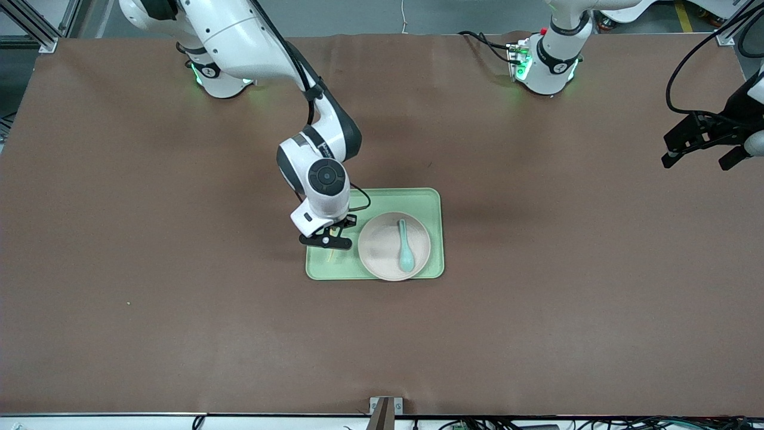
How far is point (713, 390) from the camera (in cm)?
96.4
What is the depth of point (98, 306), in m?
1.066
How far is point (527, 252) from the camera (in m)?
1.098
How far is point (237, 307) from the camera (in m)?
1.061
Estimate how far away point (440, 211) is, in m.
1.141
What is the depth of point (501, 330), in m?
1.029
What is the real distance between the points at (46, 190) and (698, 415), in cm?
187.7
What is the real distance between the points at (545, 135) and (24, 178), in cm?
161.3
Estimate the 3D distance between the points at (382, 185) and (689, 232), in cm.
88.0
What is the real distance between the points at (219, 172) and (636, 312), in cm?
124.5
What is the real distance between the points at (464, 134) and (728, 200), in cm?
78.3
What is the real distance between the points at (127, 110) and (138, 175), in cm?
25.1
